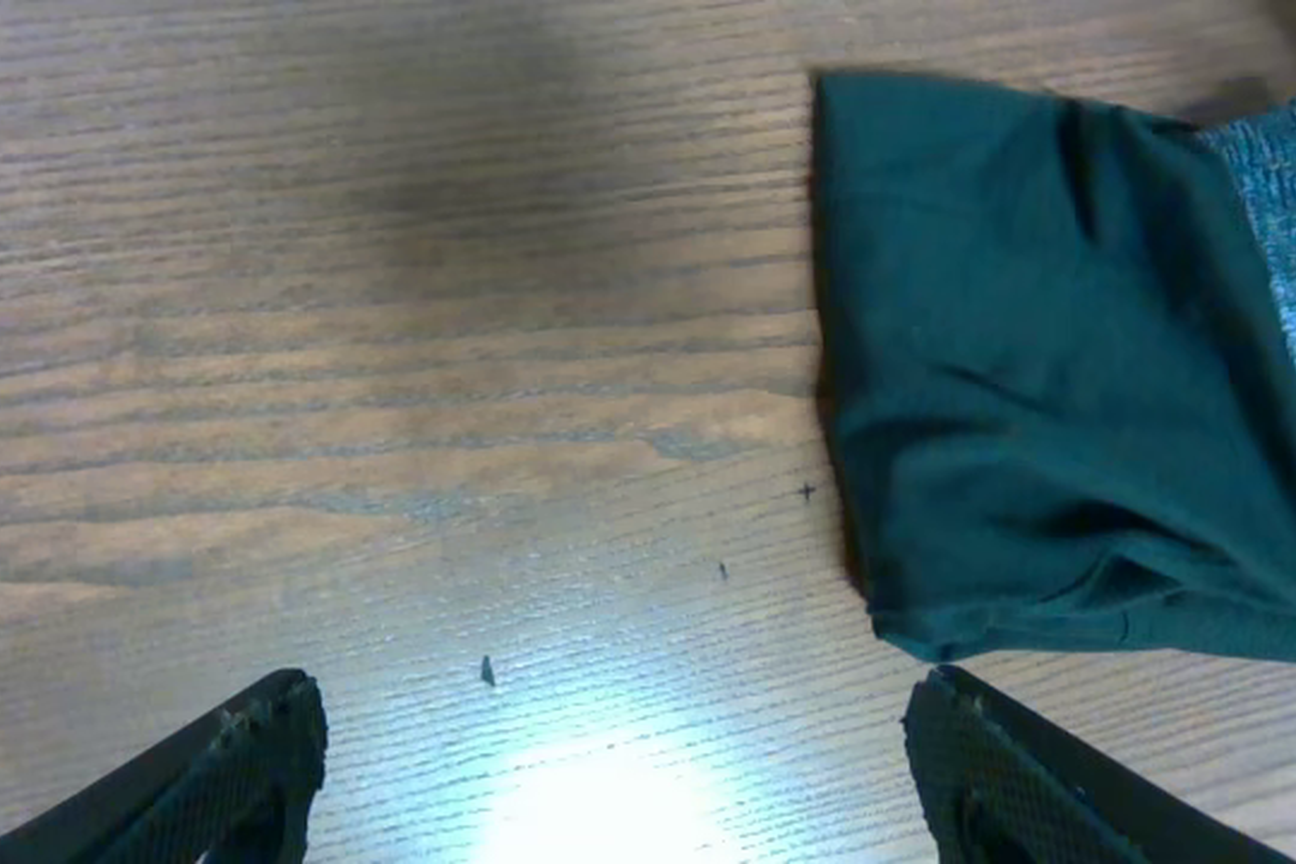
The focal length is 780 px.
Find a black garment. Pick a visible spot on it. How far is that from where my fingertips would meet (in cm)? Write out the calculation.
Where the fingertips would meet: at (613, 708), depth ≈ 9.5 cm
Black garment: at (1102, 505), depth ≈ 25.5 cm
Forward = object depth - fingertip depth = 25.5 - 9.5 = 16.0 cm
Right of the fingertips ≈ 16.0 cm
Down from the fingertips ≈ -1.0 cm
Straight-line distance = sqrt(forward^2 + right^2 + down^2) = sqrt(16.0^2 + 16.0^2 + (-1.0)^2) = 22.6 cm
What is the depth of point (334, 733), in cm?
23.5
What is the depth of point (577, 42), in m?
0.26
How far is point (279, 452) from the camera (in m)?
0.24
